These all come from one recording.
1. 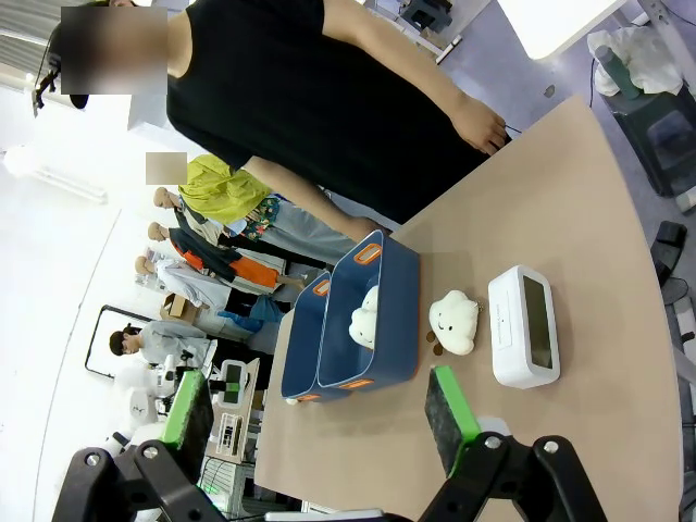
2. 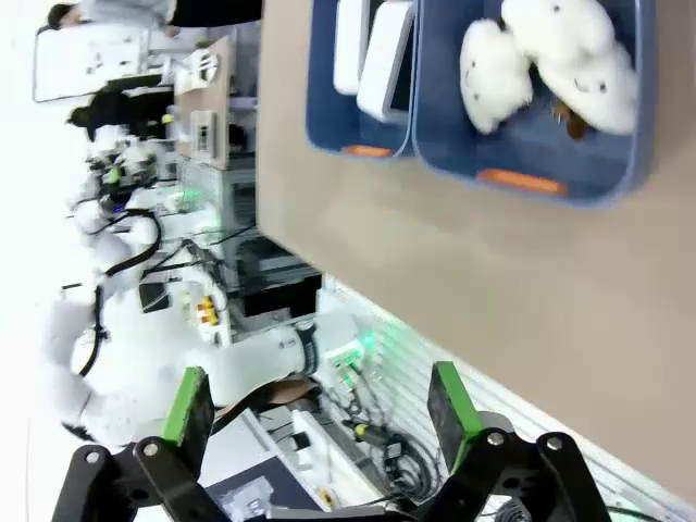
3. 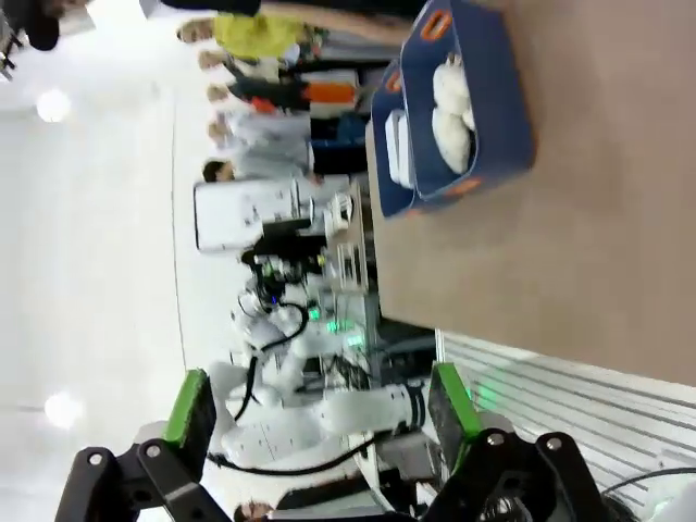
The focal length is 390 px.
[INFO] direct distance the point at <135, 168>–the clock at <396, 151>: 515.0cm
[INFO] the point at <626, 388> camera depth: 45.9cm
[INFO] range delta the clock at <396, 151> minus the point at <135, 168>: -401.4cm
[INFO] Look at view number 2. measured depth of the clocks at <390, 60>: 35.9cm
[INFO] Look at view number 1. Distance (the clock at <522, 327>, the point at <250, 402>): 193.0cm
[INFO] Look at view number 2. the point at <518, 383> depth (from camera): 39.7cm
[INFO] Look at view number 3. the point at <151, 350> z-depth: 444.1cm
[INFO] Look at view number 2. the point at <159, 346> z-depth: 376.9cm
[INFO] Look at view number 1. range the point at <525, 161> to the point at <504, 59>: 220.7cm
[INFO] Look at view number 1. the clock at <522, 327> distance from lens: 39.8cm
